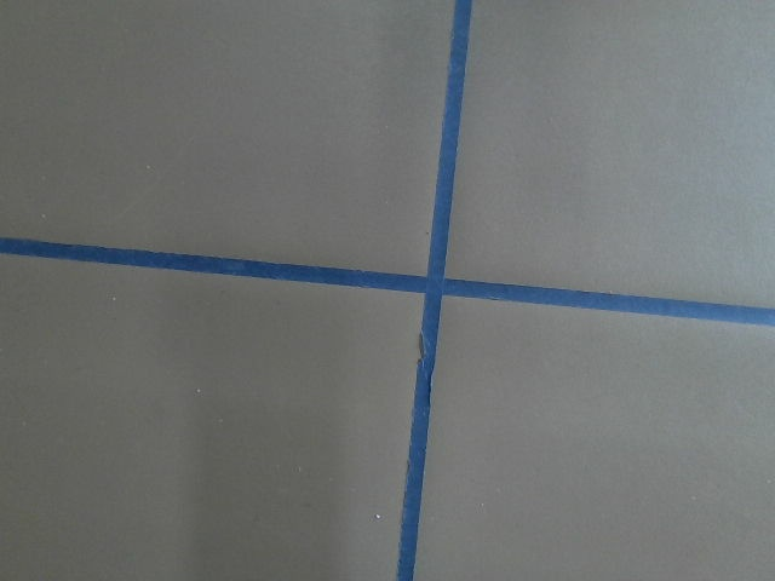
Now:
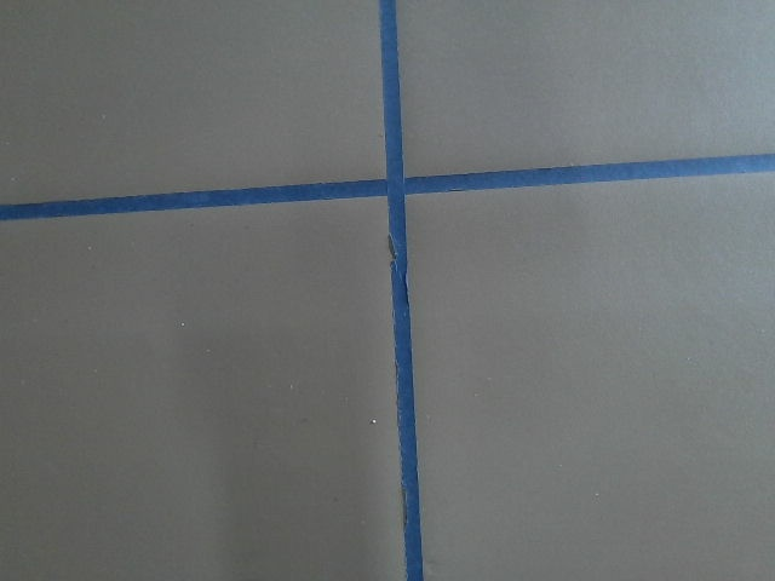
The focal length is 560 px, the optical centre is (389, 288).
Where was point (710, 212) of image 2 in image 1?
[736, 359]
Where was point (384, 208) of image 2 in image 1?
[420, 305]
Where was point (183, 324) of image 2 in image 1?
[199, 391]
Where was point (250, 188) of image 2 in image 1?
[288, 263]
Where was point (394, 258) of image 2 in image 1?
[422, 356]
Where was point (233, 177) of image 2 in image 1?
[272, 250]
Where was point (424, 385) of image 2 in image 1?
[433, 487]
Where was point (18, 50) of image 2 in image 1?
[68, 82]
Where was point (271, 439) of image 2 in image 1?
[272, 519]
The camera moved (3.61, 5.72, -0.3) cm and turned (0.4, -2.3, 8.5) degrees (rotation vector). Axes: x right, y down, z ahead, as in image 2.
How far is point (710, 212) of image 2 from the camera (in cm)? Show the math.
In image 1: (736, 359)
Lens distortion: small
With the camera's turn undone = (736, 359) rotated by (-0.4, 2.3, -8.5) degrees = (775, 310)
Disparity in y = 310 - 212 = 98 px
Pixels from centre = 310 - 288 = 22 px
Depth = (focal length * move down - pixels from centre * move ahead) / disparity = (560 * 5.72 - 22 * (-0.3)) / 98 = (3203.2 - (-6.6)) / 98 = 3209.8 / 98 = 32.8 cm
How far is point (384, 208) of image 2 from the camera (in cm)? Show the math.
In image 1: (420, 305)
Lens distortion: small
With the camera's turn undone = (420, 305) rotated by (-0.4, 2.3, -8.5) degrees = (445, 303)
Disparity in y = 303 - 208 = 95 px
Pixels from centre = 303 - 288 = 15 px
Depth = (focal length * move down - pixels from centre * move ahead) / disparity = (560 * 5.72 - 15 * (-0.3)) / 95 = (3203.2 - (-4.5)) / 95 = 3207.7 / 95 = 33.8 cm
